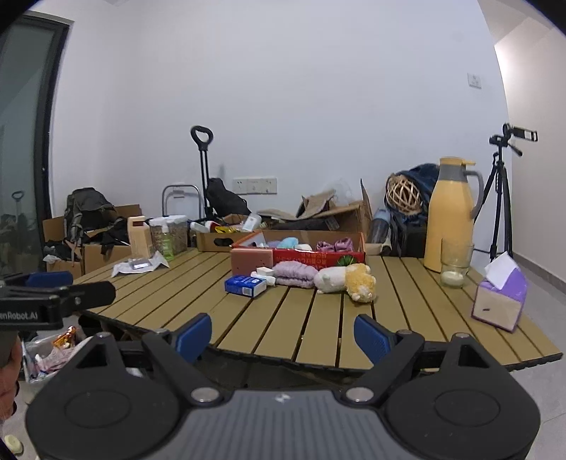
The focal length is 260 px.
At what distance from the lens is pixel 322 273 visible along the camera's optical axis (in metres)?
0.525

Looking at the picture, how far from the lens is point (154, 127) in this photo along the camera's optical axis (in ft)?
4.600

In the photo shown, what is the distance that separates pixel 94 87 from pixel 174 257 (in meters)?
1.871

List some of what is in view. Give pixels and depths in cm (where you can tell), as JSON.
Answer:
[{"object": "blue packet", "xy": [244, 286], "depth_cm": 51.4}, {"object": "glass", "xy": [454, 265]}, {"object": "purple tissue box", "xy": [499, 300], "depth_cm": 33.2}, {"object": "red box", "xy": [318, 256], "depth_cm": 59.0}, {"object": "tripod", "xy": [499, 198], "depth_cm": 86.1}, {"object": "pink block", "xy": [251, 261], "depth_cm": 59.8}]

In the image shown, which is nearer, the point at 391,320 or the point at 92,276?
the point at 391,320

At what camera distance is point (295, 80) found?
117.0 cm

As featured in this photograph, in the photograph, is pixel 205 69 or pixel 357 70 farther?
pixel 205 69

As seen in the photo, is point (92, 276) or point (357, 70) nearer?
point (92, 276)

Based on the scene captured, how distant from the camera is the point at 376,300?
19.30 inches

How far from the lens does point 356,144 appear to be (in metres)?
1.205

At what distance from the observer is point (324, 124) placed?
1.212m

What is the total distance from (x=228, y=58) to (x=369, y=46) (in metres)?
0.802

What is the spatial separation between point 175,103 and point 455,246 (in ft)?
5.343

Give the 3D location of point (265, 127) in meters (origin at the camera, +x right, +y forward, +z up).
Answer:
(-0.097, 1.280, 0.684)

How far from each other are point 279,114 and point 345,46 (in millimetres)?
555

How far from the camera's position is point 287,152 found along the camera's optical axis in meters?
1.296

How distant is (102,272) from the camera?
0.668 meters

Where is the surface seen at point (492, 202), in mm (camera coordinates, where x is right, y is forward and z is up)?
(1146, 1088, 292)
